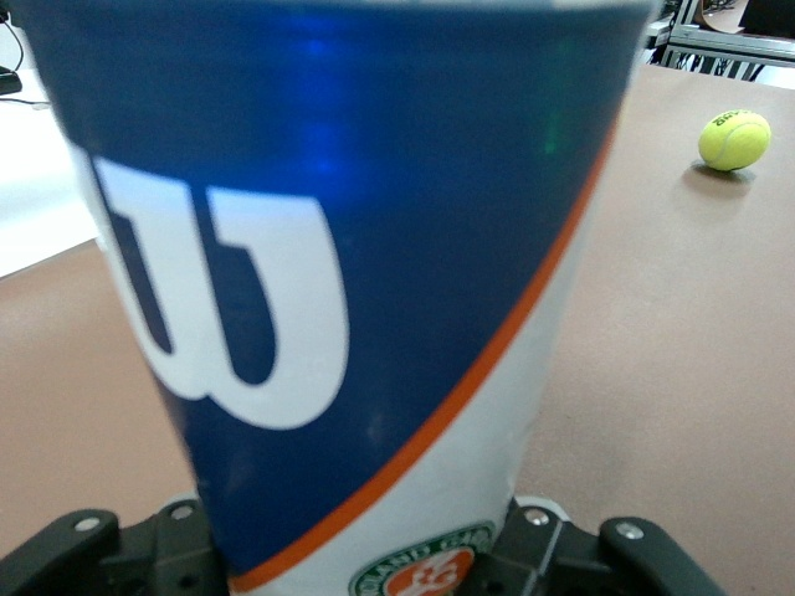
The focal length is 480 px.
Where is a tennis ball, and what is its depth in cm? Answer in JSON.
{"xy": [735, 137], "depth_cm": 52.1}
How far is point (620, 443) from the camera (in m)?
0.257
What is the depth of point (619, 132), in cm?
65.9
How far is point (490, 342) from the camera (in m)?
0.067
